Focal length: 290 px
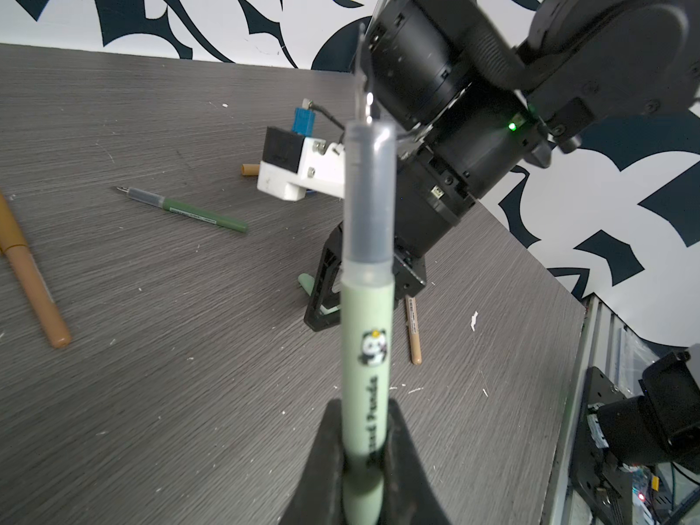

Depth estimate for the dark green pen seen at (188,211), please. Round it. 30 cm.
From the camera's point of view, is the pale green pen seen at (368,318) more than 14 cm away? No.
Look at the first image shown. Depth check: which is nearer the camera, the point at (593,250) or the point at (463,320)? The point at (463,320).
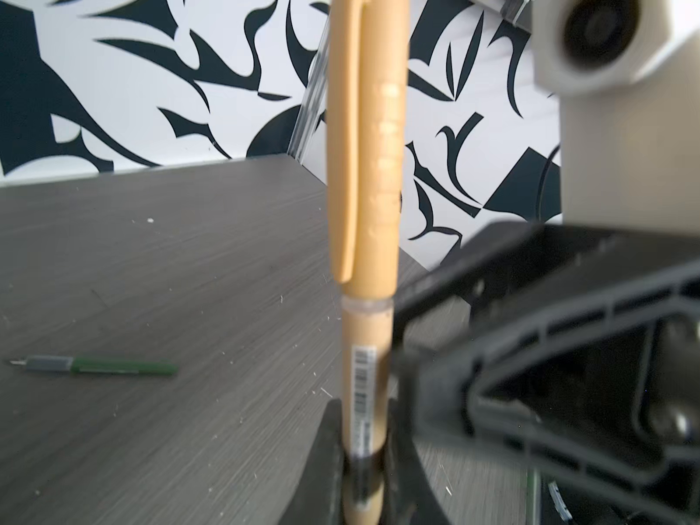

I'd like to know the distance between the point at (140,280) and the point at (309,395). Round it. 24 cm.
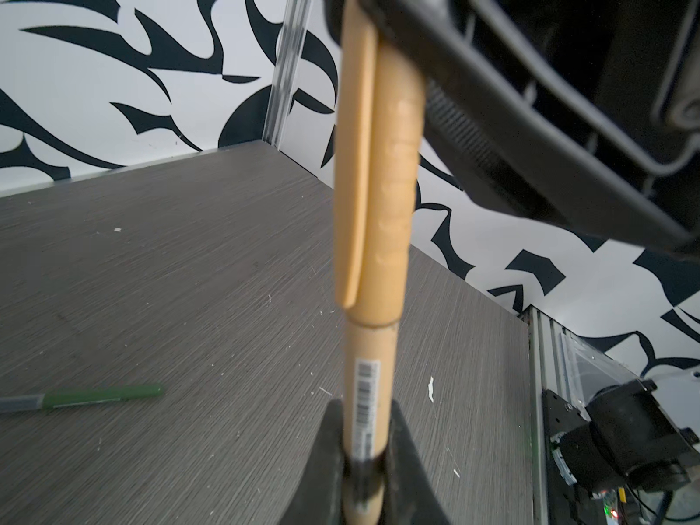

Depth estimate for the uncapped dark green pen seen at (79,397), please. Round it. 26 cm.
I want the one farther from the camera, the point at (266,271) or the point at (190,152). The point at (190,152).
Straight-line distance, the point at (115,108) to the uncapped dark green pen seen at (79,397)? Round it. 39 cm.
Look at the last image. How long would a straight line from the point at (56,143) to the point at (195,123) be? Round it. 21 cm.
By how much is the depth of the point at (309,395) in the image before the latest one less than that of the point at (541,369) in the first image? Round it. 5 cm.
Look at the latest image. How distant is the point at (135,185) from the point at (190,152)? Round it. 17 cm.
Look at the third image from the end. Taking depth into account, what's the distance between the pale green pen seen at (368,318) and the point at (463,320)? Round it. 37 cm.
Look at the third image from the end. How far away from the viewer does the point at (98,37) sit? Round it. 40 cm.
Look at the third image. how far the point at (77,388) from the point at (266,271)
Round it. 22 cm.
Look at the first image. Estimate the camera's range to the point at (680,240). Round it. 48 cm.
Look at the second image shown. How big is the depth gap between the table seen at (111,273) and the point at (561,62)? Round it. 26 cm.
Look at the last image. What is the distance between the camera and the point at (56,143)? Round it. 41 cm.
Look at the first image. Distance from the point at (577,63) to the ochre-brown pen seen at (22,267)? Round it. 36 cm.
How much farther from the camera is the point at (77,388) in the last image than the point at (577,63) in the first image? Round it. 14 cm.
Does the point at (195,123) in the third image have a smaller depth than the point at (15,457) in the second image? No.
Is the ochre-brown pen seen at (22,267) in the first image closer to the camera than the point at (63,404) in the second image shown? Yes.
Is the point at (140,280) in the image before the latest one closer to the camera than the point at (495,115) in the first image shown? No.
